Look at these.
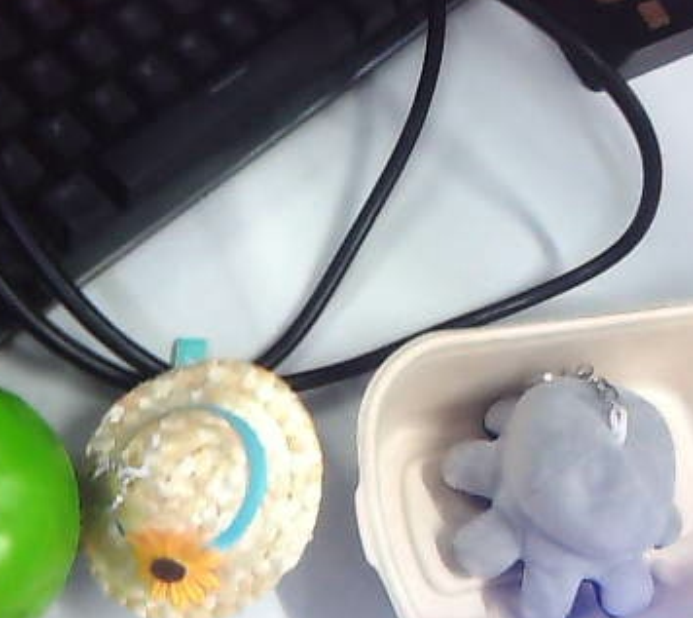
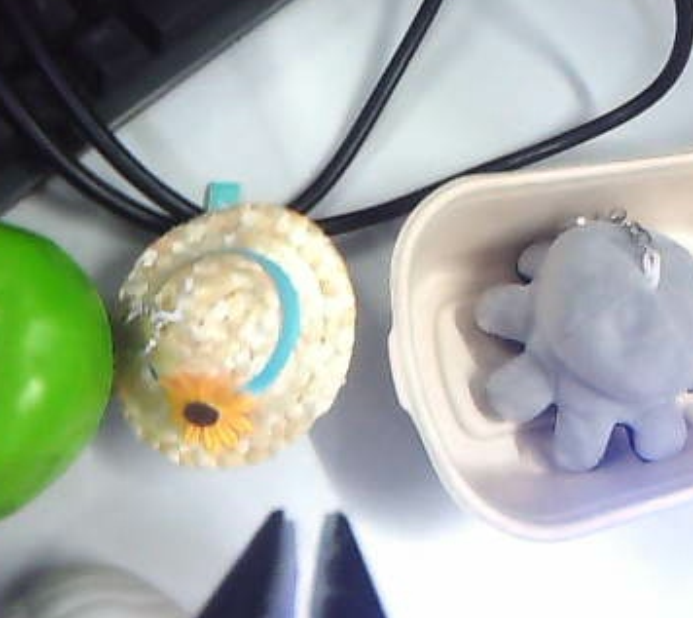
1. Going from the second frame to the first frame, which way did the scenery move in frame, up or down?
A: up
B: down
B: down
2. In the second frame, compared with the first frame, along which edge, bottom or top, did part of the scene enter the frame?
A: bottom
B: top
A: bottom
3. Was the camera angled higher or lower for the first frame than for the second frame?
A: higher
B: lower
A: higher
